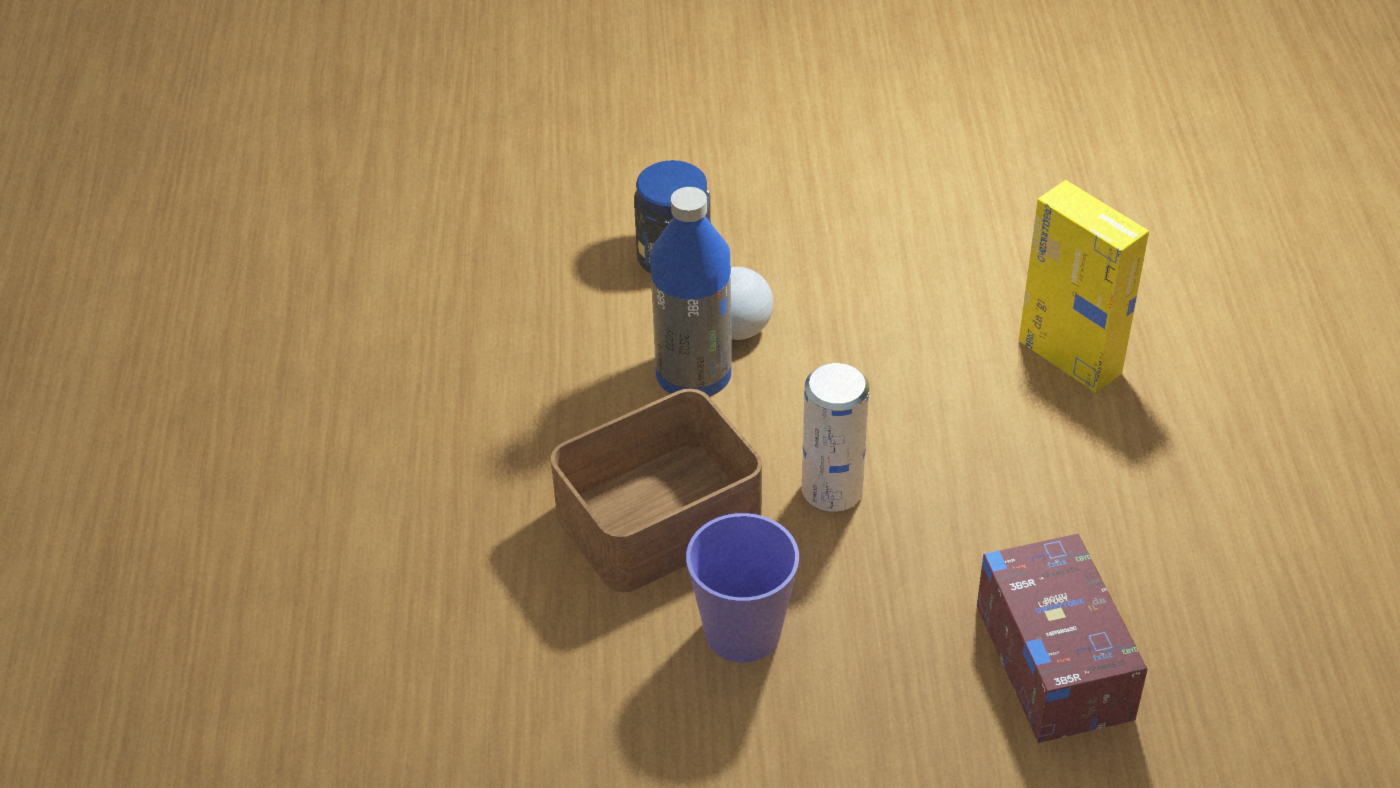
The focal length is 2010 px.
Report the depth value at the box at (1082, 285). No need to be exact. 1.7 meters
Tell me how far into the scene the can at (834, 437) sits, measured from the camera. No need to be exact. 1.6 meters
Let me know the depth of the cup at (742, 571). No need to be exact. 1.6 meters
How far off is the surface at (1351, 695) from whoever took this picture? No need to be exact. 1.6 meters
